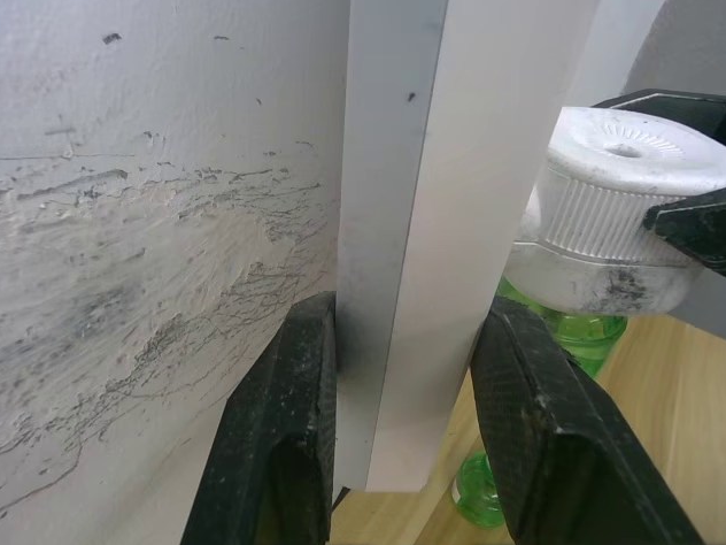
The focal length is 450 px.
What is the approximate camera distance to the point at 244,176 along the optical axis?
0.398 ft

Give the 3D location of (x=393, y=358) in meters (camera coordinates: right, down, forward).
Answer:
(0.006, 0.016, 0.087)

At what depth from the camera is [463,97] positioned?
62 millimetres

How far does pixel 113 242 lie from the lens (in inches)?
3.84

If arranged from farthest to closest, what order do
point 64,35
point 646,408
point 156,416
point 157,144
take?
point 646,408 > point 156,416 > point 157,144 > point 64,35

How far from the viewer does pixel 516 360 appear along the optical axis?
6.9cm

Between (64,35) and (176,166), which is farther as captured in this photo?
(176,166)

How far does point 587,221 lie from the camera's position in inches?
4.17

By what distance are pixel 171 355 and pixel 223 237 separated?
38 millimetres

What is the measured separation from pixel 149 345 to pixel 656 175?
132 millimetres

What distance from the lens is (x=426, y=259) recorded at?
7.4 cm

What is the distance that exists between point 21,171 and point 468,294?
0.079 m

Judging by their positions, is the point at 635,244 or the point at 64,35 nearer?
the point at 64,35

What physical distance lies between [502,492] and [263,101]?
102 millimetres

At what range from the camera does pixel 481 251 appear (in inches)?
2.90

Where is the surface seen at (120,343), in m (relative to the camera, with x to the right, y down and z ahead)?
(-0.061, 0.018, 0.112)

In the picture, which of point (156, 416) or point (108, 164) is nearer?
point (108, 164)

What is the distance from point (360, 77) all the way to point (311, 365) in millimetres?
42

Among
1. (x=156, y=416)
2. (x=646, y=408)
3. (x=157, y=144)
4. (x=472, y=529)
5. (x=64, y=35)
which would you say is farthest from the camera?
(x=646, y=408)

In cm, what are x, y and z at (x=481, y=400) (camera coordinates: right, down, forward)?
(2.1, 2.3, 8.1)

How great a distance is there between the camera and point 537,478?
63mm

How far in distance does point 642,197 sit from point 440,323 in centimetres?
6.0

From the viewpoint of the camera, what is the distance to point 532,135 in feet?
0.213
